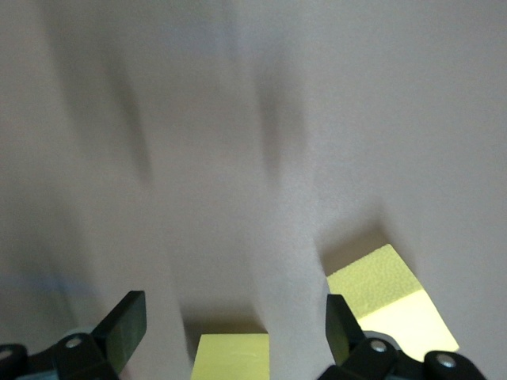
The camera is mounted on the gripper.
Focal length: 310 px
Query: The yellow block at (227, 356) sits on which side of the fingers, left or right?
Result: The answer is left.
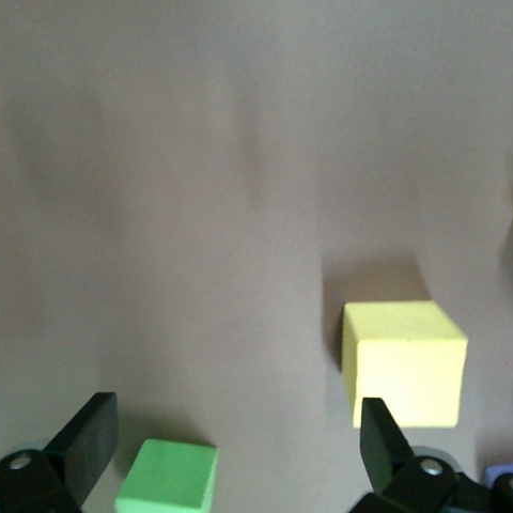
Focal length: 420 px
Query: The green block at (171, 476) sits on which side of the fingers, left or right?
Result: The answer is left.
